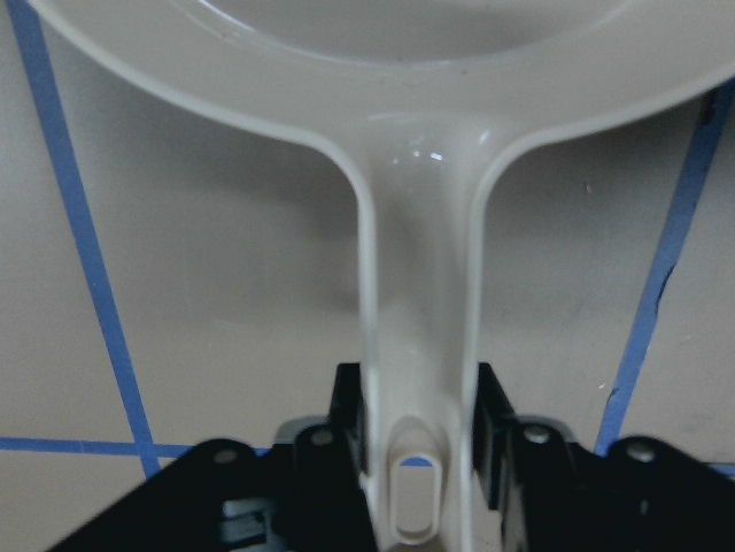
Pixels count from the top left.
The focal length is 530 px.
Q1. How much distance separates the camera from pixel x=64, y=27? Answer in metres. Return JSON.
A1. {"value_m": 0.13}

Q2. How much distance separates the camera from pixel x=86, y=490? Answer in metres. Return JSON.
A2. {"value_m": 0.29}

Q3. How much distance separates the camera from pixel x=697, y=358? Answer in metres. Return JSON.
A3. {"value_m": 0.24}

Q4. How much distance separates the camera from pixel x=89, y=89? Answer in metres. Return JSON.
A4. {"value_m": 0.20}

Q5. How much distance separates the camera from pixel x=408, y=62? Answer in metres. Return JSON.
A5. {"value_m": 0.18}

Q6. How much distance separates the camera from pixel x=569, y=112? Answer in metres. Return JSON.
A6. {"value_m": 0.15}

